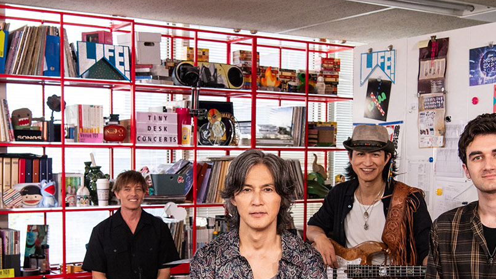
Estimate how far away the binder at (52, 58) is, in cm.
459.4
